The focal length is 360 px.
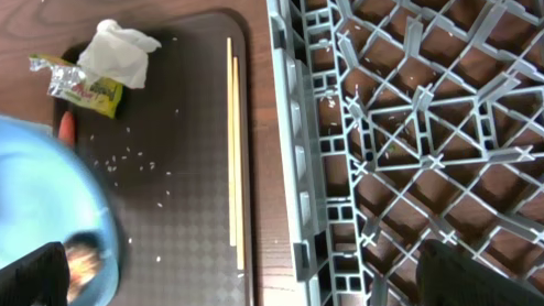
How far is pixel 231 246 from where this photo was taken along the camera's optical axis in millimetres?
405

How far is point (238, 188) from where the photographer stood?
403 millimetres

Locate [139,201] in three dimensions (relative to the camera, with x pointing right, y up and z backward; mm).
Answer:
(-170, -63, -449)

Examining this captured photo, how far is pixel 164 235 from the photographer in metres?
0.435

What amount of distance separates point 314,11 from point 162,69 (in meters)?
0.204

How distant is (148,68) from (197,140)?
12.3 cm

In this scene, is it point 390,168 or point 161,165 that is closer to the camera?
point 390,168

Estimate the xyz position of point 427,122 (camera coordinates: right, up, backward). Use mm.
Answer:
(141, 28, -334)

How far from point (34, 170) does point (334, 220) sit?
0.280 m

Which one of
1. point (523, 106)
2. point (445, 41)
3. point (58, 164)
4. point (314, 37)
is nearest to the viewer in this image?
point (58, 164)

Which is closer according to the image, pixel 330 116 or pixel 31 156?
pixel 31 156

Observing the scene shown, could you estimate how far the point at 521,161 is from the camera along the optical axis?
313mm

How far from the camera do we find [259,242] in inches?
15.73

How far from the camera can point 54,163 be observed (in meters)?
0.293

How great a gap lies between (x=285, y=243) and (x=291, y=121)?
0.514ft

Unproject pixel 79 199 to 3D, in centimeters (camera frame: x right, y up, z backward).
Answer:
(-16.7, -4.1, -29.9)

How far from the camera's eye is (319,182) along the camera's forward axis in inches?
13.91

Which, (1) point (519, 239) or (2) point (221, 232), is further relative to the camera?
(2) point (221, 232)

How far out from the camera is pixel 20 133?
0.923 feet

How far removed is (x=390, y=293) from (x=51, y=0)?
0.614m

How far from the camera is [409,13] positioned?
0.349m

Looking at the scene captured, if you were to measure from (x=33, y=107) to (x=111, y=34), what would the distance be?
207 mm

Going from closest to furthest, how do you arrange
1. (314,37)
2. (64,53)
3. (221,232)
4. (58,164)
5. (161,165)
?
1. (58,164)
2. (314,37)
3. (221,232)
4. (161,165)
5. (64,53)
